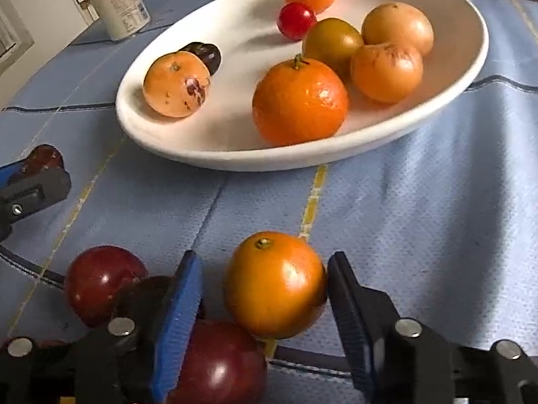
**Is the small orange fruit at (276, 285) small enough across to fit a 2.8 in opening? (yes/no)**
Yes.

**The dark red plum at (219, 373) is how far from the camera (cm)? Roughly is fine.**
9 cm.

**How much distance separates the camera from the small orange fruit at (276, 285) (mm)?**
99 mm.

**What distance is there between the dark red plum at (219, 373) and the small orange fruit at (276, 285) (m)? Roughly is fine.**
0.03 m.

